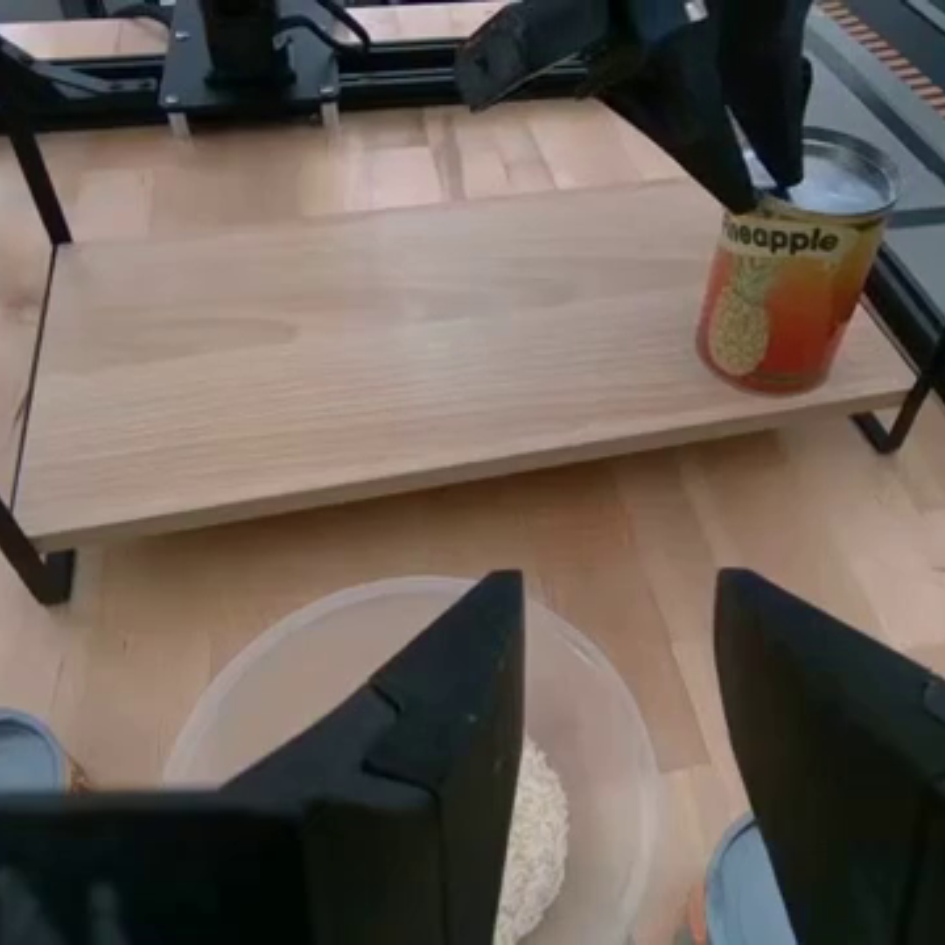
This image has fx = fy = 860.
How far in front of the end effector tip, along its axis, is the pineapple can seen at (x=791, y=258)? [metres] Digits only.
0.265
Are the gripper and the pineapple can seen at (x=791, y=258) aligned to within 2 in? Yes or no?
No.
